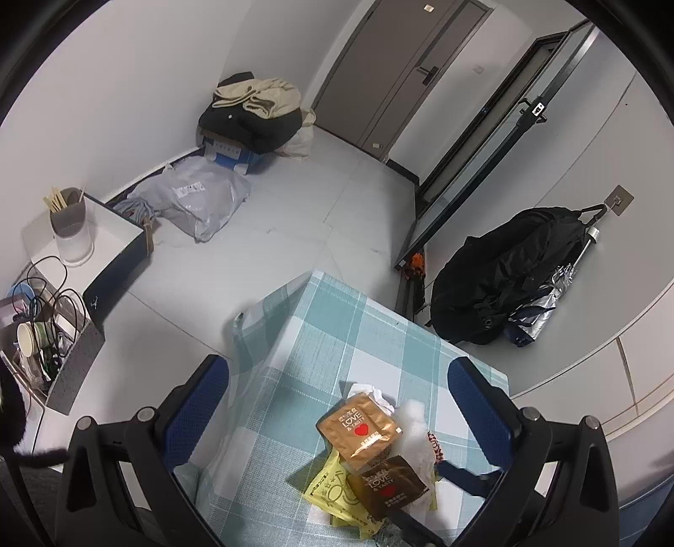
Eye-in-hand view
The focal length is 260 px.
greater camera distance (the grey parcel bag located at (x=198, y=197), the dark brown pouch located at (x=388, y=484)) = grey parcel bag
estimated depth of the black bag located at (x=506, y=269) (centimeters) = 47.2
extra camera distance the teal checked table located at (x=337, y=328) compared to the light brown pouch located at (x=358, y=429) (centimeters) = 9.5
the folded umbrella located at (x=544, y=302) vs the yellow wrapper located at (x=333, y=492) farther = folded umbrella
camera proximity the spot at pixel (x=316, y=83) vs the spot at pixel (x=325, y=405) = spot at pixel (x=325, y=405)
the spot at pixel (x=113, y=249) distance from lens (centimeters) = 48.3
the spot at pixel (x=314, y=436) depth estimate (centimeters) = 22.8
range to the spot at pixel (x=271, y=391) (centimeters) = 23.6
